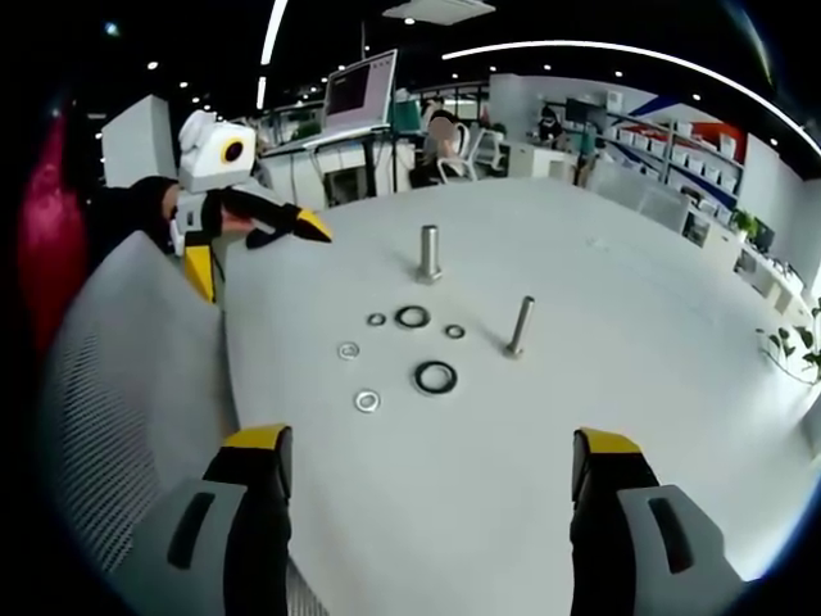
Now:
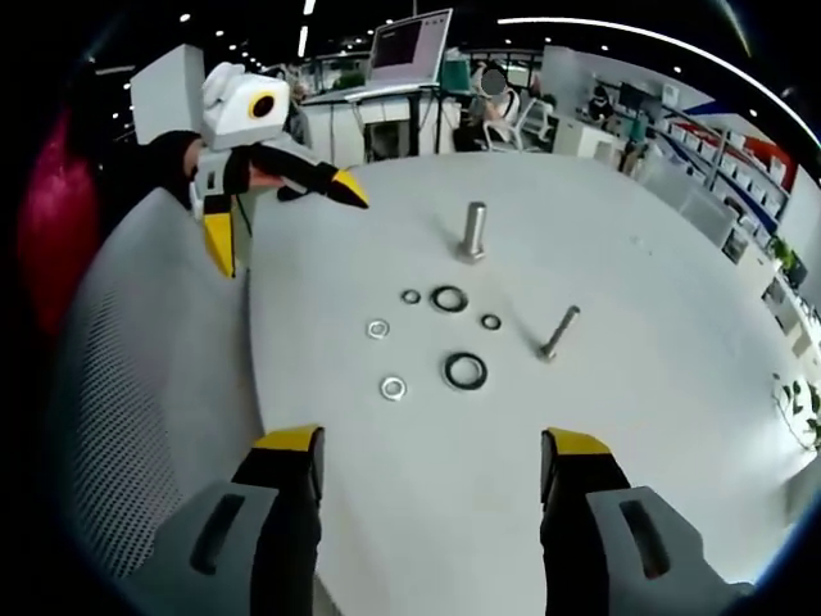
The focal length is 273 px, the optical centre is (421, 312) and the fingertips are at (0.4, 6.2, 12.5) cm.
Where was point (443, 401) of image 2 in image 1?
[415, 407]
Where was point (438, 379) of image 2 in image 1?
[409, 388]
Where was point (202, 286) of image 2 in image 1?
[181, 325]
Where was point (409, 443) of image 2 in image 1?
[387, 449]
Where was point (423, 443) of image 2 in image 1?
[401, 448]
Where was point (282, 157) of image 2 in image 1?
[251, 199]
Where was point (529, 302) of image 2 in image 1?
[489, 309]
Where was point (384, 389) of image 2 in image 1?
[358, 403]
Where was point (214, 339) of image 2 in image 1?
[195, 375]
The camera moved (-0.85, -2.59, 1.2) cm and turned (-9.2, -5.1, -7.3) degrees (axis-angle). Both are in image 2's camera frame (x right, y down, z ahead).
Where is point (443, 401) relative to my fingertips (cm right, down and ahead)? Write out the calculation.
In image 1: (415, 407)
Lens distortion: small
With the camera's turn undone = (415, 407) rotated by (9.2, 5.1, 7.3) degrees = (430, 360)
Disparity in y = 360 − 401 = -41 px
Pixels from centre = 360 − 312 = 48 px
Depth = (focal length × move down − pixels from centre × move ahead) ÷ disparity = (273 × (-2.59) − 48 × 1.2) ÷ (-41) = (-707.07 − 57.6) ÷ (-41) = -764.67 ÷ (-41) = 18.7 cm
Right of the camera ≈ 1.6 cm
Down from the camera ≈ 6.3 cm
From the fingertips = (right, down, depth) − fingertips = (1.6, 6.3, 18.7) − (0.4, 6.2, 12.5) = (1.2, 0.1, 6.2) cm
Between the fingers? no
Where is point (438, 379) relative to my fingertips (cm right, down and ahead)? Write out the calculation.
In image 1: (409, 388)
Lens distortion: small
With the camera's turn undone = (409, 388) rotated by (9.2, 5.1, 7.3) degrees = (427, 342)
Disparity in y = 342 − 379 = -37 px
Pixels from centre = 342 − 312 = 30 px
Depth = (focal length × move down − pixels from centre × move ahead) ÷ disparity = (273 × (-2.59) − 30 × 1.2) ÷ (-37) = (-707.07 − 36) ÷ (-37) = -743.07 ÷ (-37) = 20.1 cm
Right of the camera = (x − centre x) × depth ÷ focal length = (438 − 421) × 20.1 ÷ 273 = 1.3 cm
Down from the camera = (y − centre y) × depth ÷ focal length = (379 − 312) × 20.1 ÷ 273 = 4.9 cm
From the fingertips = (right, down, depth) − fingertips = (1.3, 4.9, 20.1) − (0.4, 6.2, 12.5) = (0.9, -1.3, 7.6) cm
Between the fingers? no
